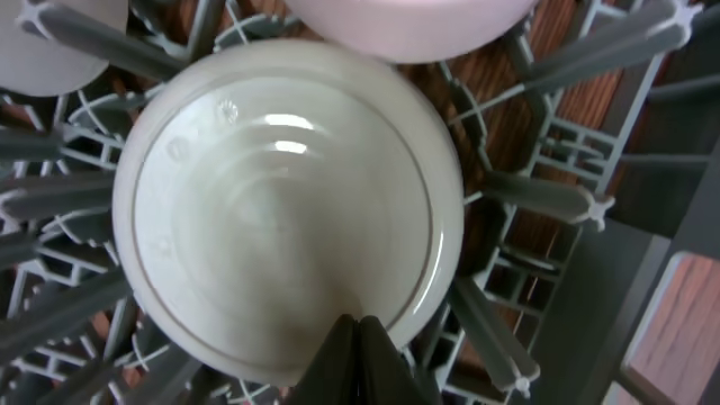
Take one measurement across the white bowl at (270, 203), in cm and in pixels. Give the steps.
Physical size: about 10.4 cm
Opposite edges: (122, 264), (454, 151)
Size in pixels = sqrt((454 - 122)^2 + (264 - 151)^2) = 351 px
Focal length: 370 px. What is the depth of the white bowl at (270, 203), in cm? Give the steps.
Depth = focal length * physical size / size in pixels = 370 * 10.4 / 351 = 11.0 cm
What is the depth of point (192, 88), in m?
0.100
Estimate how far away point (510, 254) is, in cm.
17.7
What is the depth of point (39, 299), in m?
0.186
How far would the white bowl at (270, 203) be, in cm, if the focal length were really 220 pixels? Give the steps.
Depth = focal length * physical size / size in pixels = 220 * 10.4 / 351 = 6.5 cm
